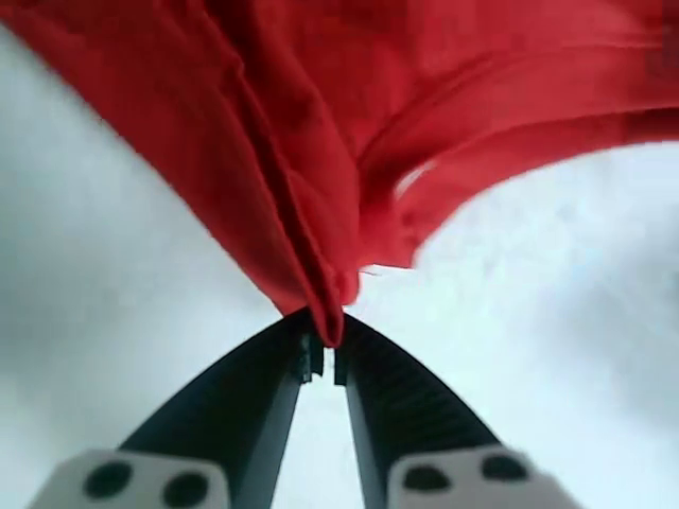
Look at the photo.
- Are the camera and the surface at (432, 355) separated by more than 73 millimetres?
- yes
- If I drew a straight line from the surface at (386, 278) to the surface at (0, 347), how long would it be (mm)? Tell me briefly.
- They're about 145 millimetres apart.
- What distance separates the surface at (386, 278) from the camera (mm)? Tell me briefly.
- That's 172 millimetres.
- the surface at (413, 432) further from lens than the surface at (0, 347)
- no
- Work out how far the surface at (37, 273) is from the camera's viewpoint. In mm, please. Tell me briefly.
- Maybe 169 millimetres.
